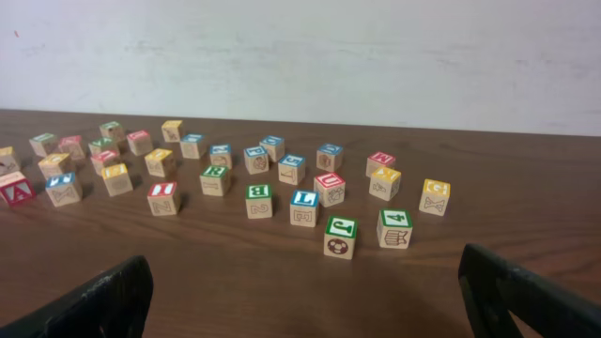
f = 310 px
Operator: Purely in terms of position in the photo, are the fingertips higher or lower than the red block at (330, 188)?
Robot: lower
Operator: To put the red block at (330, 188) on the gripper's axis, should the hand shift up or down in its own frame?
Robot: down
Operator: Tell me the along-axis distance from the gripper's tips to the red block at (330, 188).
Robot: about 26 cm
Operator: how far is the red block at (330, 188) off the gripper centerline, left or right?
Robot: right 4 cm
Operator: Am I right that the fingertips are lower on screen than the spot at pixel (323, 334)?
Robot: no
